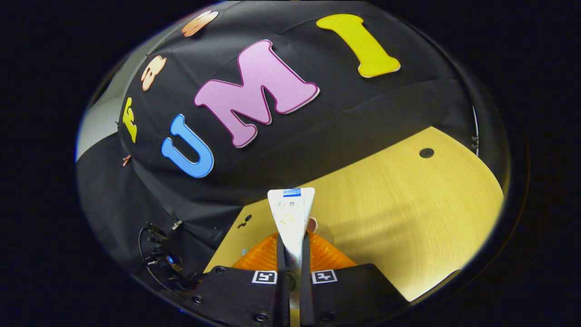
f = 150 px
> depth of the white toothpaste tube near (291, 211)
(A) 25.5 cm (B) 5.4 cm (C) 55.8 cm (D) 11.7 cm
D
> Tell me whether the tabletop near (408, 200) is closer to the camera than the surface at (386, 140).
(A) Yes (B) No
A
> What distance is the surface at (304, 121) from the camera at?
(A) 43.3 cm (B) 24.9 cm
A
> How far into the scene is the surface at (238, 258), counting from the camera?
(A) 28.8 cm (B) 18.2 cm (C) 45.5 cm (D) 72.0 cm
C
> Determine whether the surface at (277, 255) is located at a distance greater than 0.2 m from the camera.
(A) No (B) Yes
A
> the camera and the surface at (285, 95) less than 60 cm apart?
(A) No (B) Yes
B
